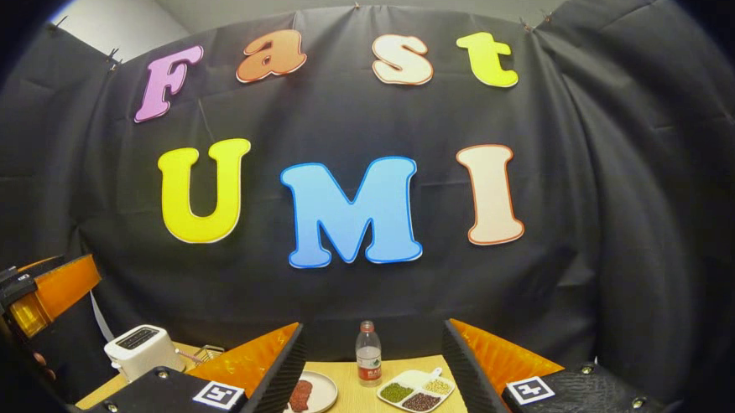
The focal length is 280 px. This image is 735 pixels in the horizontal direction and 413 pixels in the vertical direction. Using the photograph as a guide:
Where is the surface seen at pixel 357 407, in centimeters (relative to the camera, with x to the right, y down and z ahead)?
(-2.3, 52.8, 45.5)

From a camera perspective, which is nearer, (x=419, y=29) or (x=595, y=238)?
(x=595, y=238)

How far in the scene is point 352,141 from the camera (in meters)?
0.710

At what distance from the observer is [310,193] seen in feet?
2.276

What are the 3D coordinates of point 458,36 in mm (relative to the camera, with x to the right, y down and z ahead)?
(329, -710, 753)

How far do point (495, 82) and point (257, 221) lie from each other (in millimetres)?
893

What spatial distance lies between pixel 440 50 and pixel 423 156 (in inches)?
18.07

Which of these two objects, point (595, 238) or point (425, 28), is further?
point (425, 28)

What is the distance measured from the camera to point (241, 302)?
0.671 meters

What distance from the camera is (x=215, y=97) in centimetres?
69.1

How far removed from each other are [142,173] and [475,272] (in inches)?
42.64

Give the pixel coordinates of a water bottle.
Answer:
(368,355)

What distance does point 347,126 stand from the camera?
0.713 m

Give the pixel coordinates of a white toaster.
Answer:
(141, 347)

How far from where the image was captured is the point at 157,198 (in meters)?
0.637

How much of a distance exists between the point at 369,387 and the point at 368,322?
0.222m

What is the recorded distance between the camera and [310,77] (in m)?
0.721

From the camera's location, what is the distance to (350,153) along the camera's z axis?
708 millimetres

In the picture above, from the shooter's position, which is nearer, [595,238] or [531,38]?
[595,238]
